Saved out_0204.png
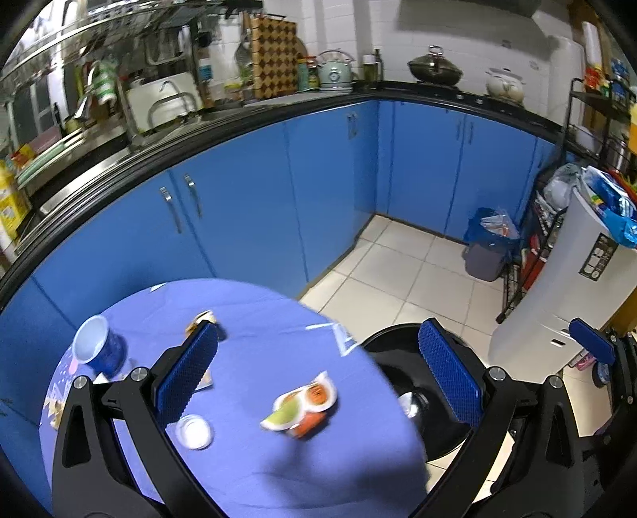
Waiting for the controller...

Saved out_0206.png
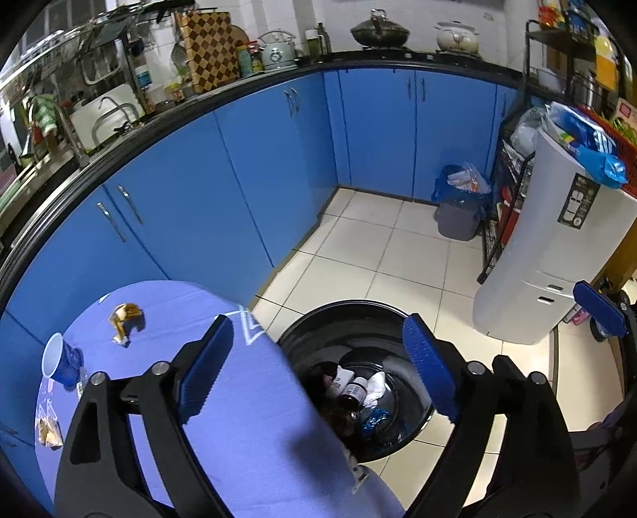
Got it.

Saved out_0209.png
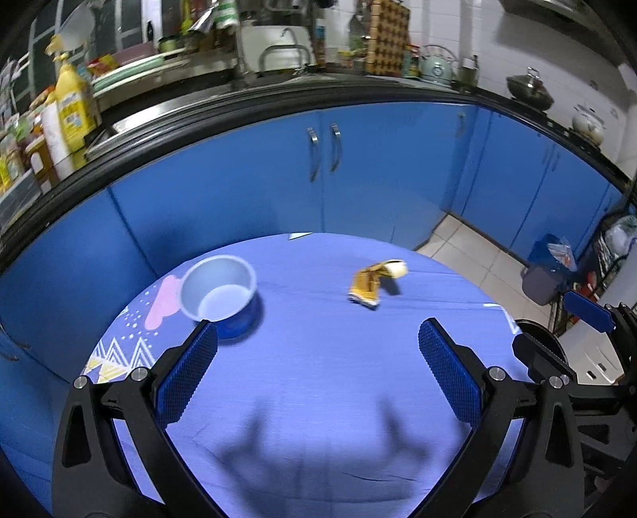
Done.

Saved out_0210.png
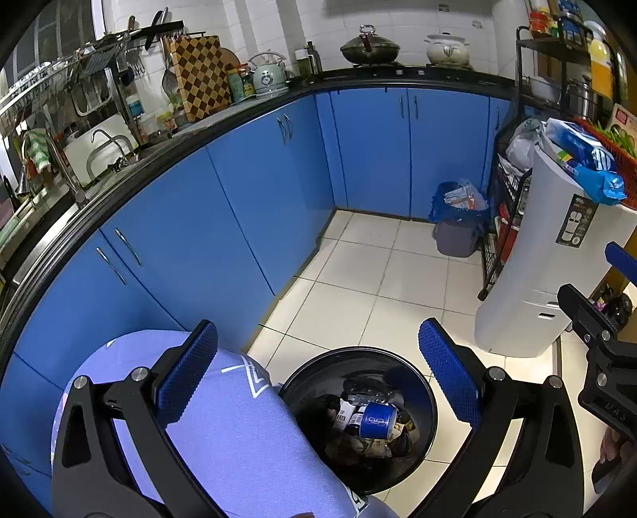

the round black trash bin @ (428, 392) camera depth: 262 mm
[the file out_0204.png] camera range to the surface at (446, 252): 1260 mm
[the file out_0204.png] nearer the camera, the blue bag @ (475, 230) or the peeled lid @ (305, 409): the peeled lid
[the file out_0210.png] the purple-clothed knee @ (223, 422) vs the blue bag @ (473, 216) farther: the blue bag
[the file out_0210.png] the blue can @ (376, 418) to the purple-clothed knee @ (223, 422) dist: 277 mm
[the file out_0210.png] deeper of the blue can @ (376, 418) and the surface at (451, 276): the surface at (451, 276)
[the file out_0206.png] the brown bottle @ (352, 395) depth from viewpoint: 408 mm
